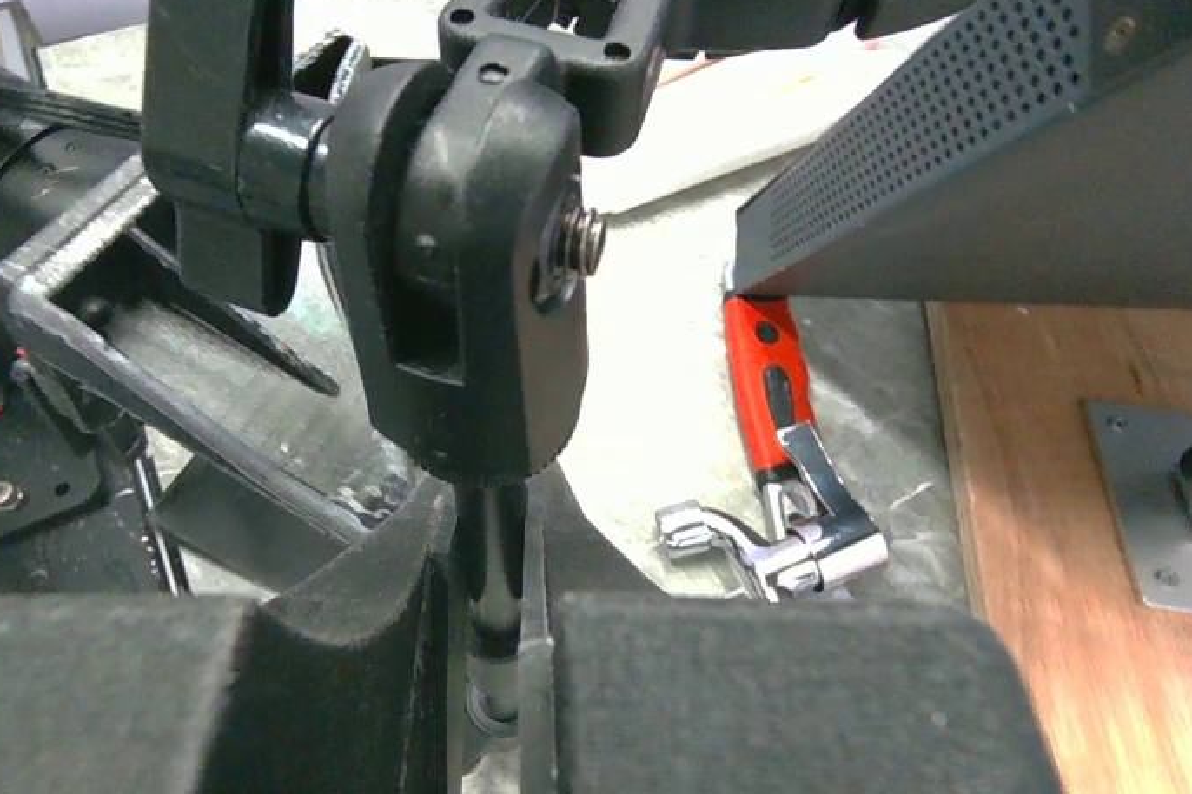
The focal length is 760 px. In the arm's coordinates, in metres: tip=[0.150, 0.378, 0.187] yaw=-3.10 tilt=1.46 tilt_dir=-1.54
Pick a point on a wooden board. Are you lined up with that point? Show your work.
Wooden board: pixel (1139, 673)
Spot straight below the gripper: (502, 468)
Error right in the image: about 0.251 m
Error up in the image: about -0.001 m
Image right, in the arm's axes = (cos(yaw), sin(yaw)) = (cos(-3.10), sin(-3.10)) = (-0.999, -0.042)
Image up, in the arm's axes = (-sin(yaw), cos(yaw)) = (0.042, -0.999)
Move = error right * image right + error up * image up = 0.251 * (-0.999, -0.042) + (-0.001) * (0.042, -0.999) = (-0.251, -0.010) m
Target = tip + move = (0.150, 0.378) + (-0.251, -0.010) = (-0.101, 0.368) m
Distance to move = sqrt((-0.251)^2 + (-0.010)^2) = 0.251 m
Lined up (within 0.02 m)? 0.251 >= 0.02, so no
